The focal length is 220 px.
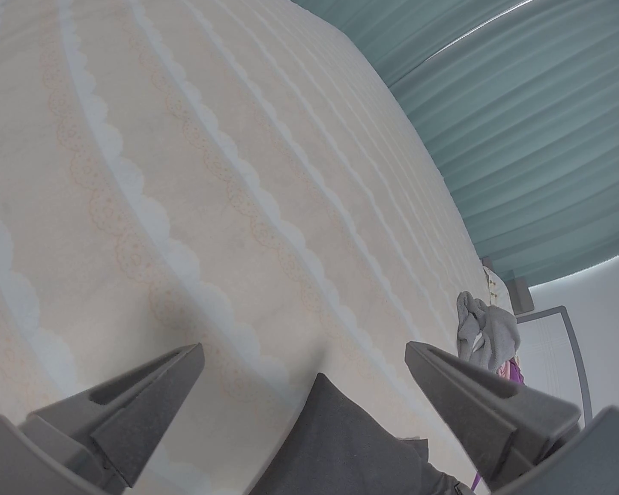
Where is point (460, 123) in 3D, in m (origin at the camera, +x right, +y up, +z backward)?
(0.903, 0.731, -1.059)

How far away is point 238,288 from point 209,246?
3.0 cm

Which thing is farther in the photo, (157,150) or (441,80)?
(441,80)

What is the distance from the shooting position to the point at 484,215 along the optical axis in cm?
124.8

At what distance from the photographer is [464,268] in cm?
62.6

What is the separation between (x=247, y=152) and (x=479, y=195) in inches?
61.79

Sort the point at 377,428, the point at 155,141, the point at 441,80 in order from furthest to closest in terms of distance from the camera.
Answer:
the point at 441,80 → the point at 377,428 → the point at 155,141

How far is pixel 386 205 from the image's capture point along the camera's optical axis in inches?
12.27

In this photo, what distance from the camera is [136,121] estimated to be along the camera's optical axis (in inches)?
4.21

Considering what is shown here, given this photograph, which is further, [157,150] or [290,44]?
[290,44]

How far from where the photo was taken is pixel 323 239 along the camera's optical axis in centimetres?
19.2

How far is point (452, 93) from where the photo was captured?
0.997 meters

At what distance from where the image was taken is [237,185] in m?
0.148

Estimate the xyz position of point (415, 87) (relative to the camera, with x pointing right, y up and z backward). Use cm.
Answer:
(64.8, 96.3, -108.7)

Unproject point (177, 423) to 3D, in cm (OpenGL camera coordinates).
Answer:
(-6.2, -8.5, -7.9)

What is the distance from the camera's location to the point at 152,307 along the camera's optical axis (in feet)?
0.301

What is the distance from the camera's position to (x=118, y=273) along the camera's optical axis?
85 millimetres

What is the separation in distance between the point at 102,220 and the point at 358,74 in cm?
75.1

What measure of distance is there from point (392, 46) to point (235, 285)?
1.632 meters

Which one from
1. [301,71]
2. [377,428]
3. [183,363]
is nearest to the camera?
[183,363]

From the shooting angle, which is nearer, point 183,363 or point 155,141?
point 183,363

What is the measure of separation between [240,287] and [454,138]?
152.1cm

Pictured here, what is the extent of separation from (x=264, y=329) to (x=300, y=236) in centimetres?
7.7
